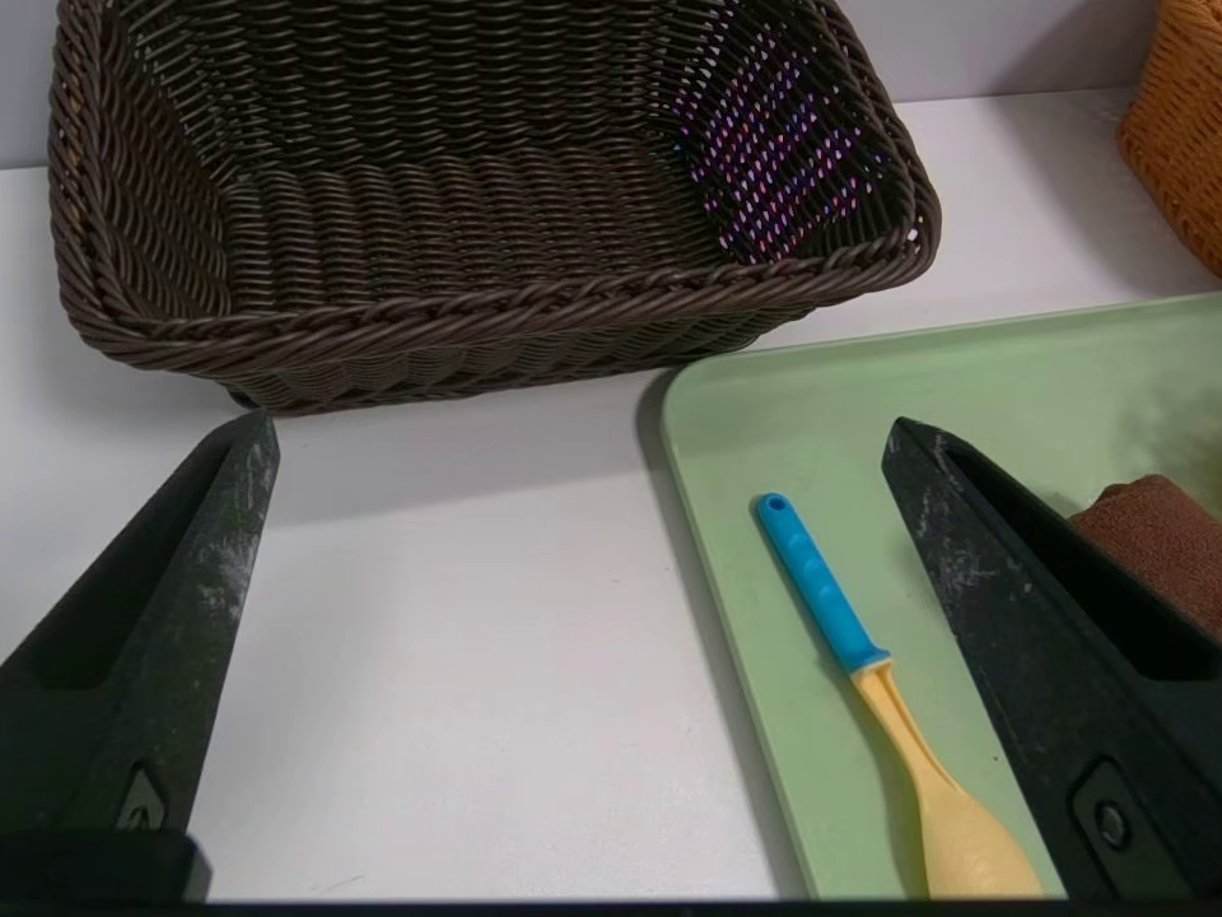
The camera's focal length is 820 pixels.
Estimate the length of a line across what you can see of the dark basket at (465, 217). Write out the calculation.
Real span ≈ 30.2 cm
Opposite edges: (50, 208), (940, 208)
Span in pixels = 940 − 50 = 890 px
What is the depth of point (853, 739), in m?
0.30
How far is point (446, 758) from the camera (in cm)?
28.8
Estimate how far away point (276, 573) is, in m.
0.32
